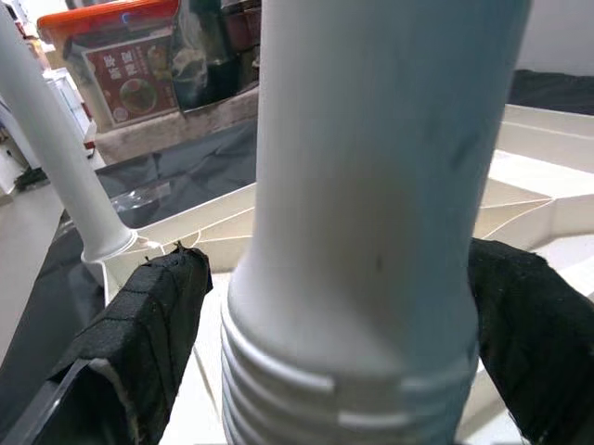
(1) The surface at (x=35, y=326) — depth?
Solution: 34.5 centimetres
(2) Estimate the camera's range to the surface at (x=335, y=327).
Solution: 6.1 centimetres
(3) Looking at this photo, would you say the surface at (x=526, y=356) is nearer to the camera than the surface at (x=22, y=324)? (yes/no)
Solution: yes
